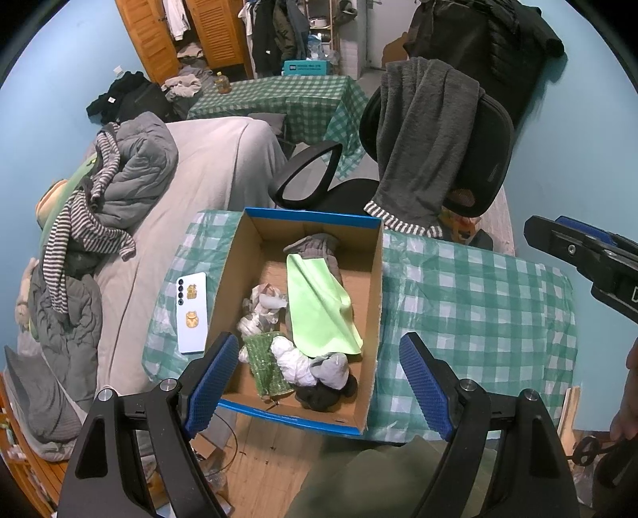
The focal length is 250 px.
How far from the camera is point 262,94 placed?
1320mm

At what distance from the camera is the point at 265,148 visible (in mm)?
1111

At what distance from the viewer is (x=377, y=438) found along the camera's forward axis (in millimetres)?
329

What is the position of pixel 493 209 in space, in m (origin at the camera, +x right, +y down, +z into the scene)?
(0.844, -0.285, 0.927)

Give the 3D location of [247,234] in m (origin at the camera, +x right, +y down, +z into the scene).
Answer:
(-0.122, -0.060, 0.411)

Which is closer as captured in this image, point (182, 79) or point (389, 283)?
point (389, 283)

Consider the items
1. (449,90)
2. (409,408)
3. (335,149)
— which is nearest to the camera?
(409,408)

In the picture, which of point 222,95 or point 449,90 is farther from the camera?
point 222,95

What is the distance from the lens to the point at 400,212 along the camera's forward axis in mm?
724

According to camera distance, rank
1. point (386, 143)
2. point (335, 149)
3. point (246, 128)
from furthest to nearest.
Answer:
point (246, 128) → point (335, 149) → point (386, 143)

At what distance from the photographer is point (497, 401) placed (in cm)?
6.5

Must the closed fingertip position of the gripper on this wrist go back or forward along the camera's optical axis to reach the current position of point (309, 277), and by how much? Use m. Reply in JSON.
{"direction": "forward", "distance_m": 0.246}

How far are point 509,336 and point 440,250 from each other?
0.774 ft

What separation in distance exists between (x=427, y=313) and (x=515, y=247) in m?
0.68

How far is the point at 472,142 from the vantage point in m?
0.48

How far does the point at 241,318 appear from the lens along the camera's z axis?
1.341 feet

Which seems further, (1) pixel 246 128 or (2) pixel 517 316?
(1) pixel 246 128

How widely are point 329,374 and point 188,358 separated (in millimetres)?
281

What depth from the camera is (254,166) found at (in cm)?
106.3

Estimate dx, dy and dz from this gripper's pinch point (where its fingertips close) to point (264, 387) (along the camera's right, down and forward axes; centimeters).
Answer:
(-8.0, 14.6, 20.5)

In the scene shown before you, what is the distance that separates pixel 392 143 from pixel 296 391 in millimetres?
680

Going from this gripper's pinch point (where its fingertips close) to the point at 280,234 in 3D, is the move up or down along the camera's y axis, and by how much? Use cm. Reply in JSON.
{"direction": "up", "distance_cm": 9.9}

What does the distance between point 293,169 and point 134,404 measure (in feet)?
2.20

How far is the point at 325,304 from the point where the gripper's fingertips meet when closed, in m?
0.24

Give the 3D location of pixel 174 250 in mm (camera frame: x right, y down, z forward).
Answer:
(-537, -70, 800)

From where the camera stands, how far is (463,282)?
0.42m

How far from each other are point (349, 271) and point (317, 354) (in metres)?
0.16
